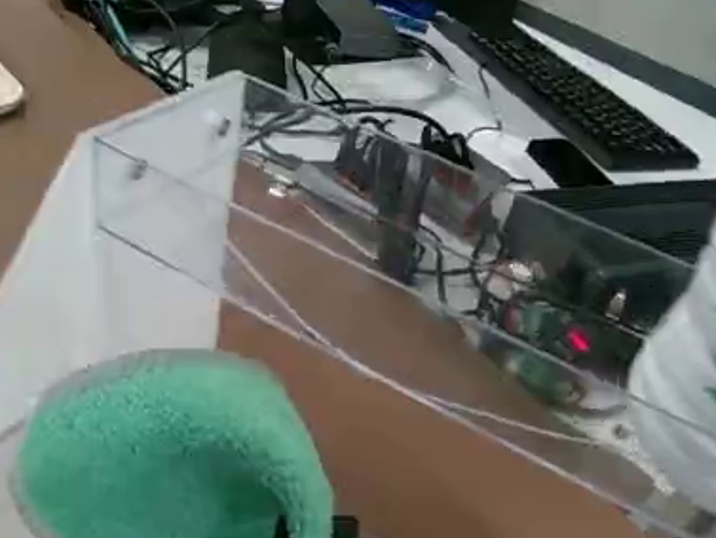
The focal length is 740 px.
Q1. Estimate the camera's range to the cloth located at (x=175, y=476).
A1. In camera coordinates, the cloth located at (x=175, y=476) has a depth of 14.6 centimeters.

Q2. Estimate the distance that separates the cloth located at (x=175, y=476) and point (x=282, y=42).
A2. In the real scene, the cloth located at (x=175, y=476) and point (x=282, y=42) are separated by 77.9 centimeters, point to point.

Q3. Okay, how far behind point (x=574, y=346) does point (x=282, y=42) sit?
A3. The front-to-back separation from point (x=574, y=346) back to point (x=282, y=42) is 63.3 centimeters.

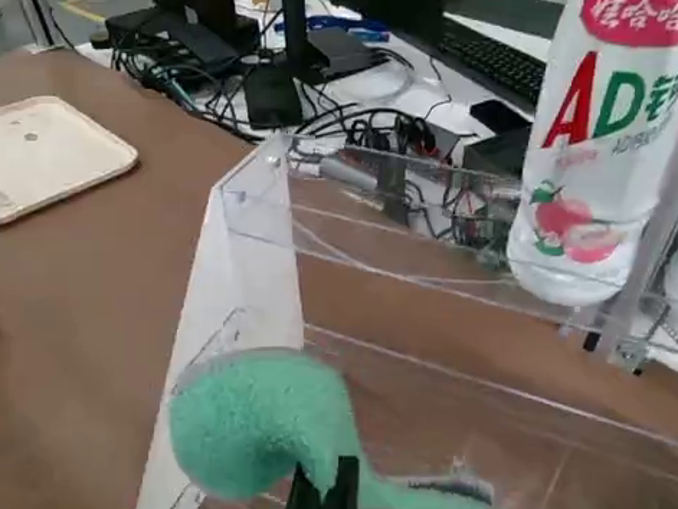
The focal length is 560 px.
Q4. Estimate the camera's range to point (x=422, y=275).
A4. In camera coordinates, point (x=422, y=275) has a depth of 30.5 centimeters.

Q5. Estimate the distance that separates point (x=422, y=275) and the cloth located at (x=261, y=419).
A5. In the real scene, point (x=422, y=275) and the cloth located at (x=261, y=419) are separated by 17.4 centimeters, point to point.

